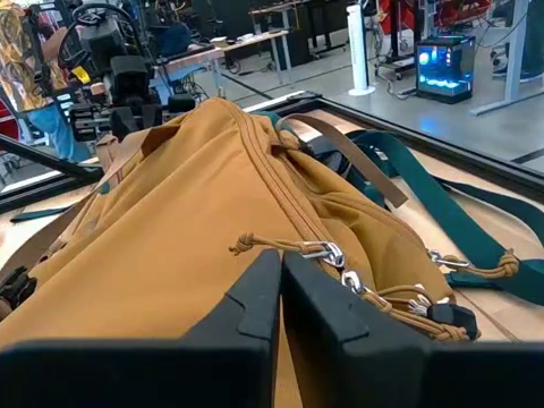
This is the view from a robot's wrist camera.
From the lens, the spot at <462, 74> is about 347.7 centimetres away.
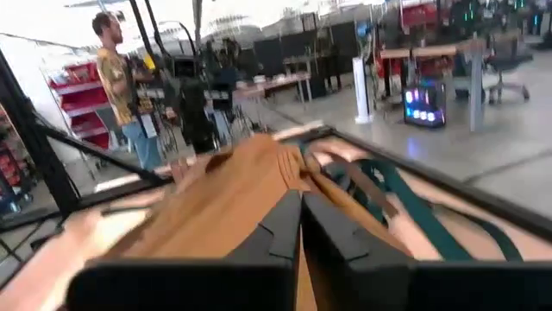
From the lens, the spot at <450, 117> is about 377.5 centimetres away.
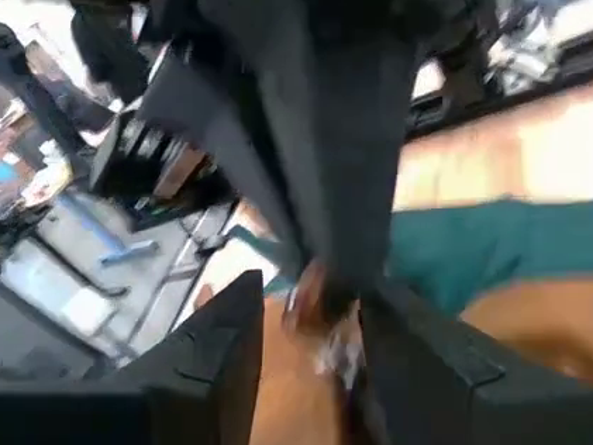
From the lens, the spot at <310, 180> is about 9.3 centimetres away.
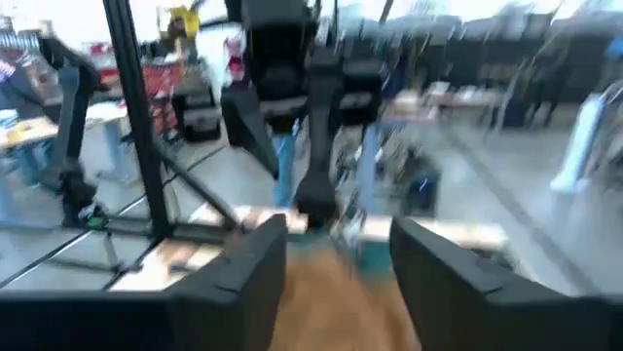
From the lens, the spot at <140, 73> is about 62.6 centimetres away.
